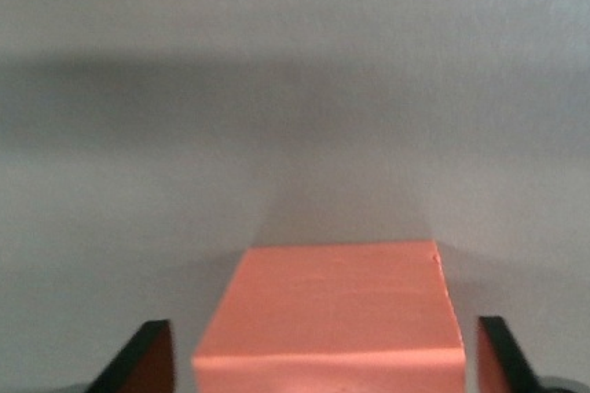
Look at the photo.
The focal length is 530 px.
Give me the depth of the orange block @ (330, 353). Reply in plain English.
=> The photo places the orange block @ (330, 353) at a depth of 0.118 m.
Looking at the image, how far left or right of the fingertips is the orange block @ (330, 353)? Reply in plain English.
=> The left-right offset of the orange block @ (330, 353) with respect to the end effector is 0.004 m to the right.
